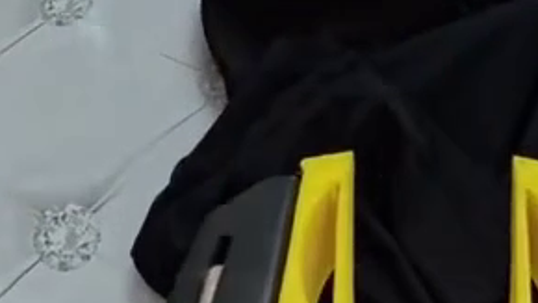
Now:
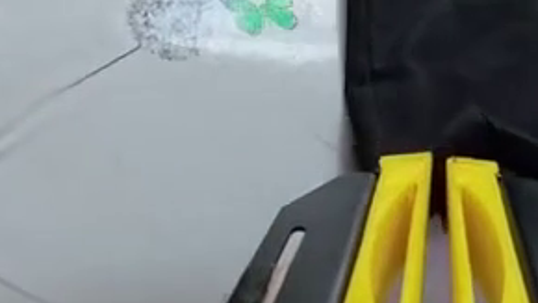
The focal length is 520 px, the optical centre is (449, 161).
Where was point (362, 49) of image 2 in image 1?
out of view
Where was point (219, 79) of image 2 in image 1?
out of view
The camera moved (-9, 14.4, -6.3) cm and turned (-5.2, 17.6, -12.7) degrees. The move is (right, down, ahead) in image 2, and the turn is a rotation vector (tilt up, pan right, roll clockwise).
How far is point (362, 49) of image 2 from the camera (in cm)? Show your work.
Match in image 1: out of view, so can't triangulate
Depth: about 22.6 cm
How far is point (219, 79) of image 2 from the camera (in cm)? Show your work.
Match in image 1: out of view, so can't triangulate
Depth: about 17.8 cm
